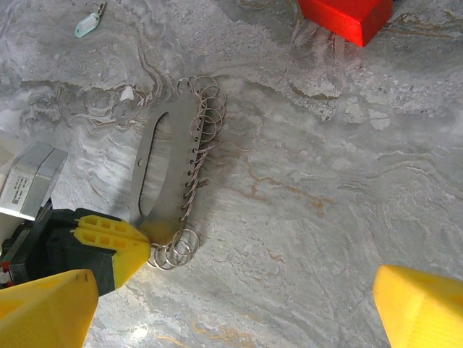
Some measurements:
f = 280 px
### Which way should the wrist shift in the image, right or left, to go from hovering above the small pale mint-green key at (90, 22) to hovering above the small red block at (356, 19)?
right

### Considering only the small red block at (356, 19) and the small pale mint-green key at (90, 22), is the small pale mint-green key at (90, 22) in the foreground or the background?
the background

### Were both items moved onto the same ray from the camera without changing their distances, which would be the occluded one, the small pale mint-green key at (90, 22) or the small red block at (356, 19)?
the small pale mint-green key

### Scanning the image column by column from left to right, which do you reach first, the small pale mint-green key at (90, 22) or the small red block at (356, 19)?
the small pale mint-green key

